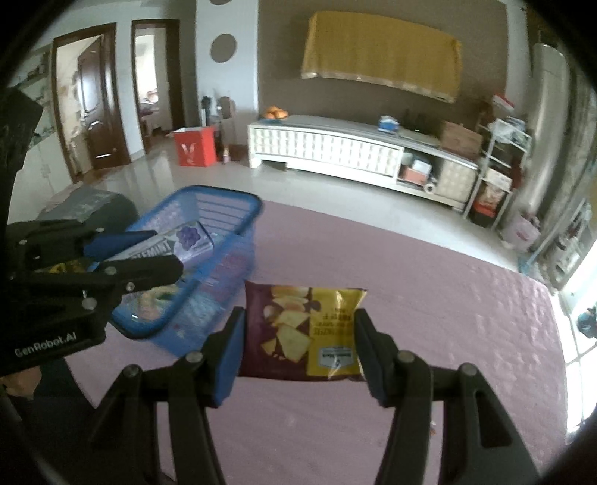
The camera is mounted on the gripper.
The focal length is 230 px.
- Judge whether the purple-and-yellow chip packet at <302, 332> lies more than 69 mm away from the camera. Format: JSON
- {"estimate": true}
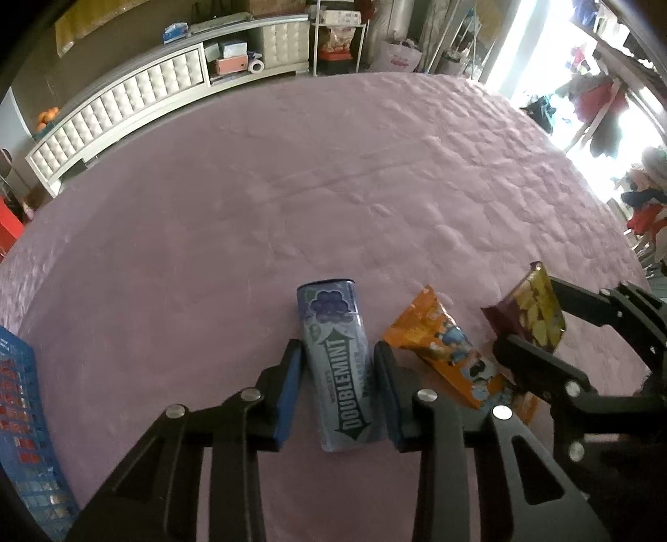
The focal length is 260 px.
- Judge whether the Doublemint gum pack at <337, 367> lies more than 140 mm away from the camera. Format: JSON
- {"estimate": false}
